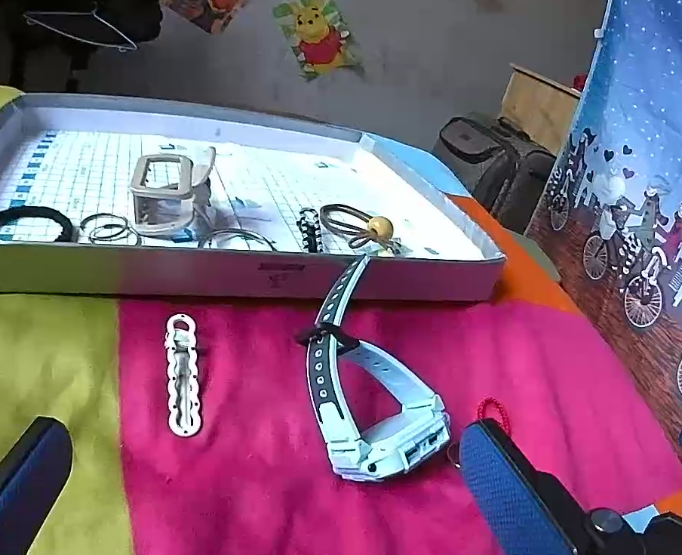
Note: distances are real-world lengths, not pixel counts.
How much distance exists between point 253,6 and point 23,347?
1.973m

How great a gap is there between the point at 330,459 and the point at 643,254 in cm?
89.4

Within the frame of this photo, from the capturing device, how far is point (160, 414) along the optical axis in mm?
177

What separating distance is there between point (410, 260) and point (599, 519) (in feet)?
0.634

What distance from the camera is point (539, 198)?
121.6cm

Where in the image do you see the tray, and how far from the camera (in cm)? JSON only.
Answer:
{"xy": [214, 282], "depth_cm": 22.1}

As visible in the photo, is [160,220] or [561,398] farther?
[561,398]

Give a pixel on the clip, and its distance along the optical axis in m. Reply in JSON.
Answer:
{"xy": [184, 383], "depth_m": 0.190}

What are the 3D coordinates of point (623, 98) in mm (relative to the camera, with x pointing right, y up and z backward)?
(663, 402, -864)

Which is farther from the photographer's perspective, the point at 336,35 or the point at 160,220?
the point at 336,35

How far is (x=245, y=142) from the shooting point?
0.433 m

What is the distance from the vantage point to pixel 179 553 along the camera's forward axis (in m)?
0.131

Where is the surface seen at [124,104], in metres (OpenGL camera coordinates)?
(-0.192, 0.161, -0.369)

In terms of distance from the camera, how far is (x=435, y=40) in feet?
6.644

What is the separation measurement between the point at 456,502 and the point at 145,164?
260mm

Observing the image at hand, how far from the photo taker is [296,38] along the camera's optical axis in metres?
1.857

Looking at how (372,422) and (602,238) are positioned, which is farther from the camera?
(602,238)

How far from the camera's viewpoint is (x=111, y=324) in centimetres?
19.6

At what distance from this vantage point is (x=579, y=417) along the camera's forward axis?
0.277 metres
